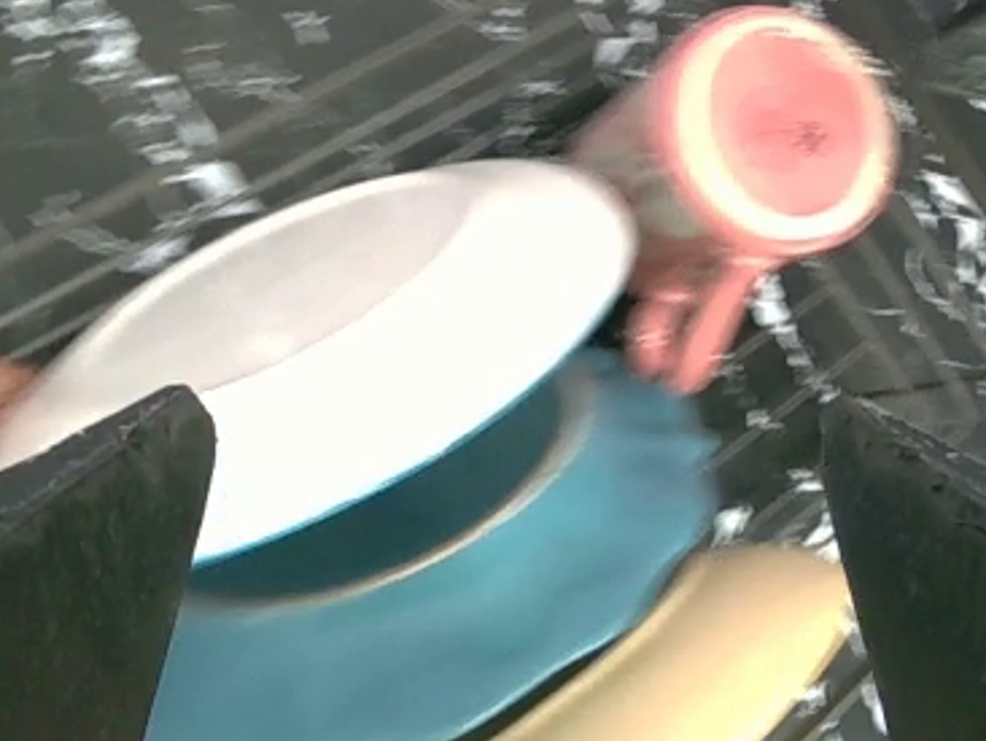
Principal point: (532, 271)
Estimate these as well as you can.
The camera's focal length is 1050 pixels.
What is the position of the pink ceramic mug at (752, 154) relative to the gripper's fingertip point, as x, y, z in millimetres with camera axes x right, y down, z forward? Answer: 75, -58, 197
